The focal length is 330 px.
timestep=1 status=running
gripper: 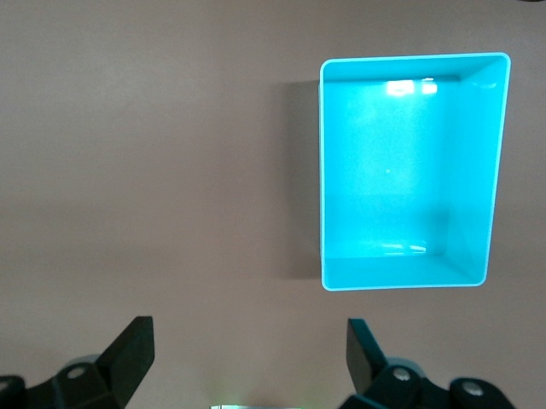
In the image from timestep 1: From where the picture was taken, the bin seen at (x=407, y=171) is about 54.5 cm away.
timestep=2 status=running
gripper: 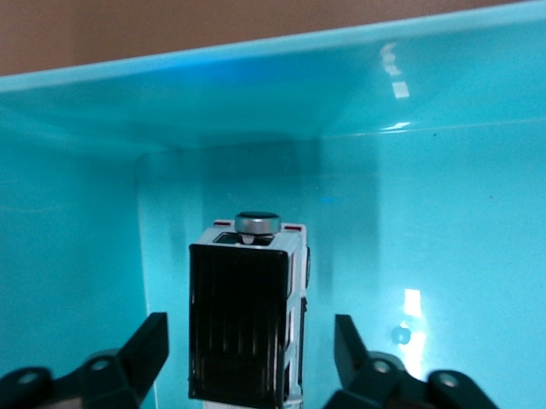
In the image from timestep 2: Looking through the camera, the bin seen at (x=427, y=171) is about 16.9 cm away.
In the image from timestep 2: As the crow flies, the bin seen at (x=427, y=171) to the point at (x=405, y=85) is 7.4 cm.
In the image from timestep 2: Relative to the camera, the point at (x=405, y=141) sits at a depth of 17.0 cm.
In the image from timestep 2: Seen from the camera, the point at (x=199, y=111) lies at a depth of 12.6 cm.
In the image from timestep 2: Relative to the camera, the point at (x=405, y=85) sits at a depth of 10.7 cm.
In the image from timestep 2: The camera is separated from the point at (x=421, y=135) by 16.8 cm.
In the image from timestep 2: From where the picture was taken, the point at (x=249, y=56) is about 8.3 cm away.
